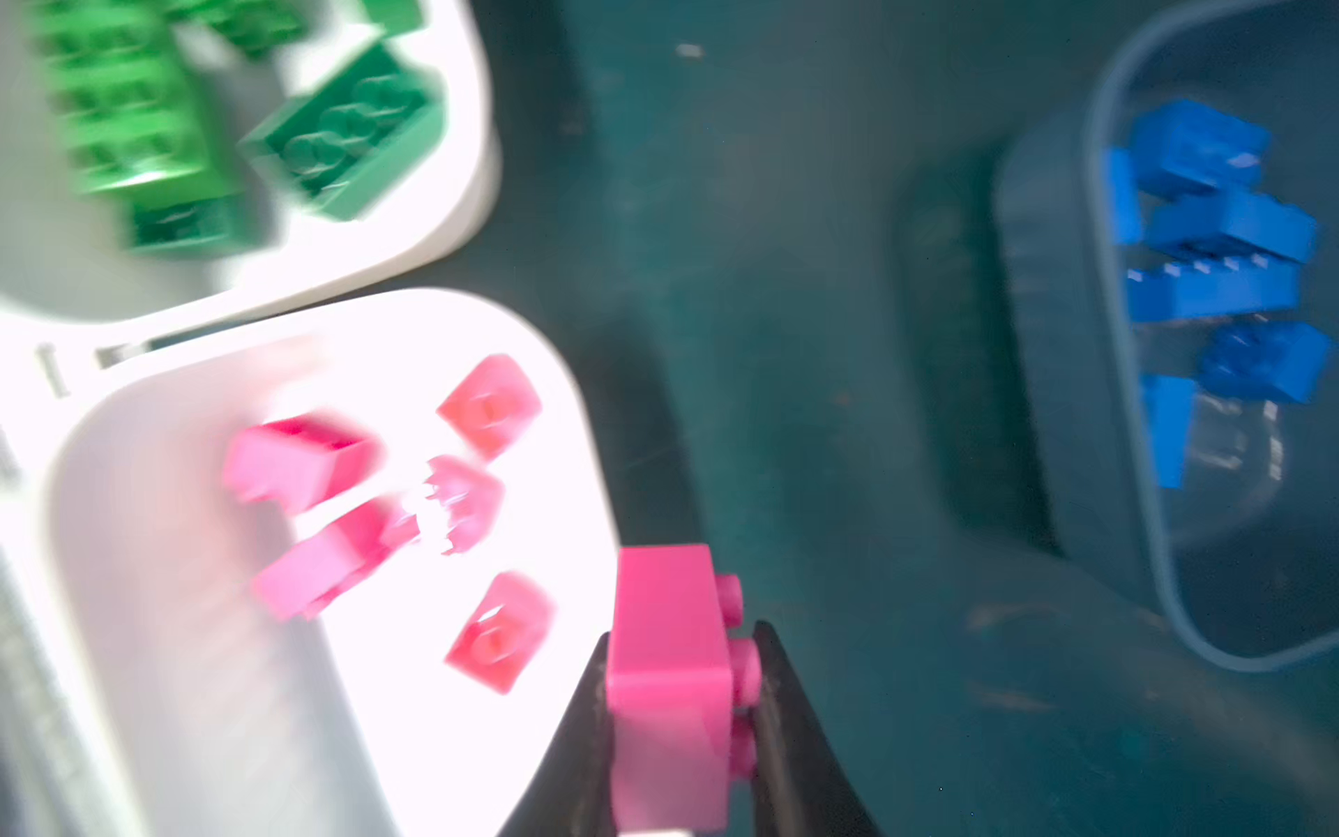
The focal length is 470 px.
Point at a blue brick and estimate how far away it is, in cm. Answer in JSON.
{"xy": [1197, 152], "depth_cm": 21.8}
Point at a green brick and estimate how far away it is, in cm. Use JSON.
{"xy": [341, 141], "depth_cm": 17.8}
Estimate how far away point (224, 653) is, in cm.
16.9
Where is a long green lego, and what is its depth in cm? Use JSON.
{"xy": [141, 134], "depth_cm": 15.9}
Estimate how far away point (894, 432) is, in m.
0.233
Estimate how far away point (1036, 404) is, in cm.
23.2
